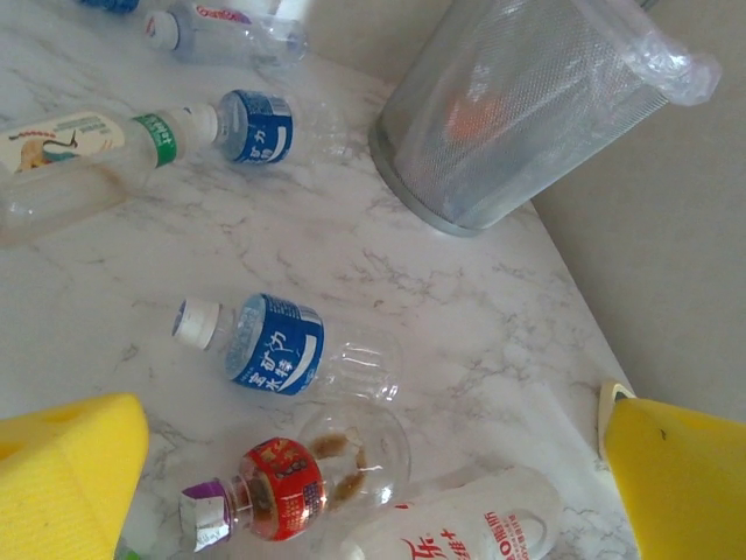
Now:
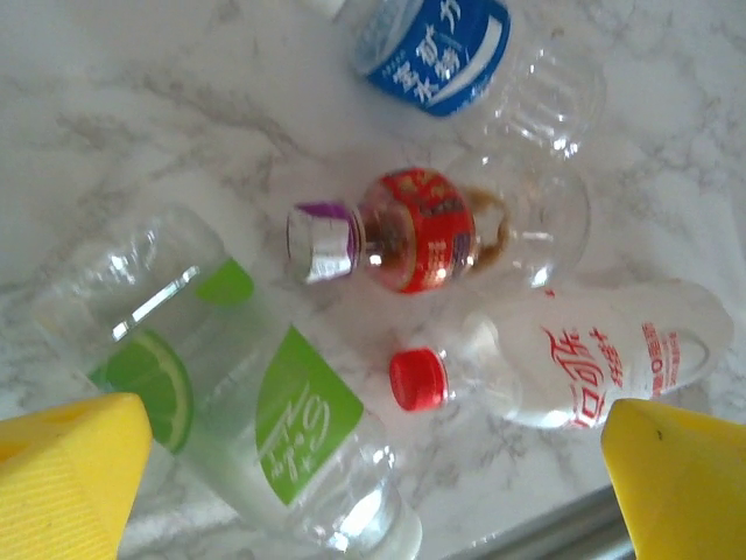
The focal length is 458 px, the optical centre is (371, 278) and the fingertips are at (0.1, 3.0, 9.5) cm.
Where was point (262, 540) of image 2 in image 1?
out of view
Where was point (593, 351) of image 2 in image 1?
[446, 550]
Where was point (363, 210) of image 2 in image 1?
[235, 482]
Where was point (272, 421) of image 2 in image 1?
out of view
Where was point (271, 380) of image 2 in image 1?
out of view
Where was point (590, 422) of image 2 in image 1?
out of view
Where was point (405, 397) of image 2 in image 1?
out of view
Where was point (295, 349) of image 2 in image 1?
out of view
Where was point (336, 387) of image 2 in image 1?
out of view
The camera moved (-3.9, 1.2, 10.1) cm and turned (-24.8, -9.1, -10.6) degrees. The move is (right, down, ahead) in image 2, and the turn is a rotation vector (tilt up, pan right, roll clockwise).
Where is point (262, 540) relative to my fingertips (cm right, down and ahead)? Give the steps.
In image 1: out of view, so can't triangulate
Depth ≈ 19.5 cm
Right of the camera ≈ -4.7 cm
Down from the camera ≈ 11.3 cm
Offset = (right, down, depth) - fingertips = (-4.7, 11.3, 19.5) - (0.1, 3.0, 9.5) = (-4.8, 8.3, 10.0) cm
Is that point where the fingertips would close? no
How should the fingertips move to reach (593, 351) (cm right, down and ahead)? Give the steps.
In image 1: (446, 550)
Lens distortion: small
With the camera's turn undone = (446, 550) rotated by (24.8, 9.1, 10.6) degrees = (478, 344)
Parallax in x = 478 - 593 = -115 px
Pixels from centre = 478 - 371 = 107 px
Depth = (focal length × move right - pixels from centre × move ahead) / parallax = (458 × (-3.9) - 107 × 10.1) / (-115) = (-1786.2 - 1080.7) / (-115) = -2866.9 / (-115) = 24.9 cm
Right of the camera ≈ 12.3 cm
Down from the camera ≈ 4.1 cm
Offset = (right, down, depth) - fingertips = (12.3, 4.1, 24.9) - (0.1, 3.0, 9.5) = (12.2, 1.1, 15.4) cm
Is that point where the fingertips would close? no
